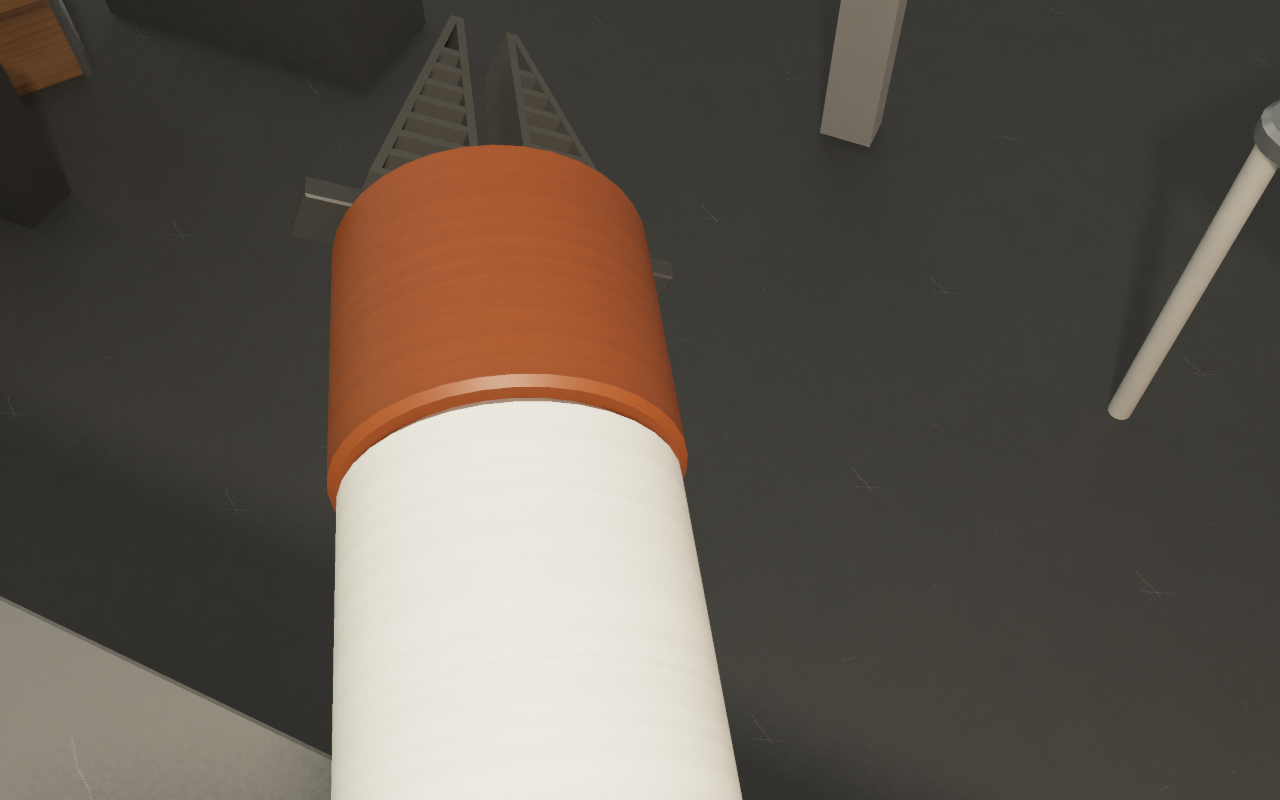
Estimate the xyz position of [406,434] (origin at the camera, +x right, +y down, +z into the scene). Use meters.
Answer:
(-0.041, 0.006, 0.202)

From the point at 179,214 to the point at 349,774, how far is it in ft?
5.331

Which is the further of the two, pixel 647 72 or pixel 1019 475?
pixel 647 72

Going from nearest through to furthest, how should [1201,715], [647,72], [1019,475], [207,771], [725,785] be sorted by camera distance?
[725,785], [207,771], [1201,715], [1019,475], [647,72]

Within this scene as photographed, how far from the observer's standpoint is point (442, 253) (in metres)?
0.220

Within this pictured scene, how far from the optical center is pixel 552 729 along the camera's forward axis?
0.549ft

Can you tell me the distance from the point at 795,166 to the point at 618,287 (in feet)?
5.002

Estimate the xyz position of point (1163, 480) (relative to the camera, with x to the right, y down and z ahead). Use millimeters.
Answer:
(627, 96, 1381)

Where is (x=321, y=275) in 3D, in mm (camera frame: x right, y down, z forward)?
(-436, -170, 1578)

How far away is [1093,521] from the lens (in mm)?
1349

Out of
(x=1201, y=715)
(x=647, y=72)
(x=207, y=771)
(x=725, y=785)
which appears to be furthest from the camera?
(x=647, y=72)

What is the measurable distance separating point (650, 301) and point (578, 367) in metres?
0.037

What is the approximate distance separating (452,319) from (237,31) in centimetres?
180.0

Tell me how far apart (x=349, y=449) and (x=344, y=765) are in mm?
58

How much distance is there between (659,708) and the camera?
0.176 meters

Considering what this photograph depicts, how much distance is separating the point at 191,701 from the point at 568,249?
0.355 metres

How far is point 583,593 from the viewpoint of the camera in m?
0.182

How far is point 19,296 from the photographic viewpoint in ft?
5.113

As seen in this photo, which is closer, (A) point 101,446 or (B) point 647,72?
(A) point 101,446

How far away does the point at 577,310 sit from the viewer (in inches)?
8.48

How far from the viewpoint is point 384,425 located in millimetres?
206

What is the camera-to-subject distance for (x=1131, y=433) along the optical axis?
1.421 metres
